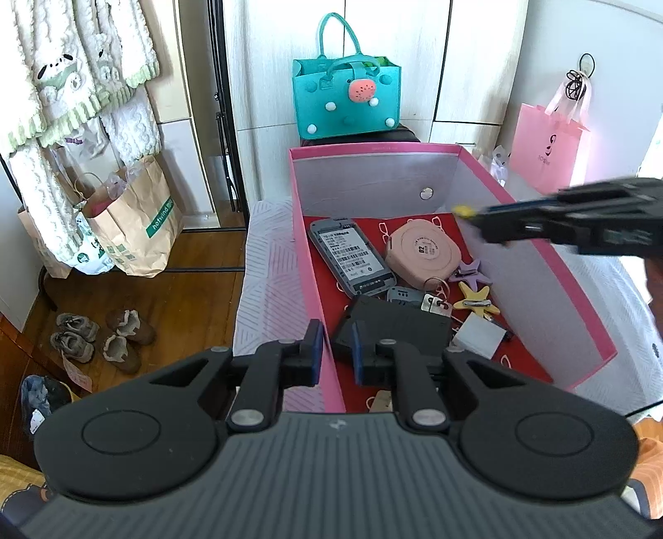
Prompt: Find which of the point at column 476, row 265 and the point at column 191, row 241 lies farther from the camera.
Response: the point at column 191, row 241

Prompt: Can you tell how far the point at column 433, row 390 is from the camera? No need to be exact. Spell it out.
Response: seven centimetres

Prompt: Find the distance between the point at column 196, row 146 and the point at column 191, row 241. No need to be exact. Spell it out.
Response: forty-five centimetres

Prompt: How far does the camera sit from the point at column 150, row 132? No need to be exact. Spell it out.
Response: eighty-eight centimetres

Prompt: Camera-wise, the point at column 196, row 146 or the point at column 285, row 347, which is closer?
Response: the point at column 285, row 347

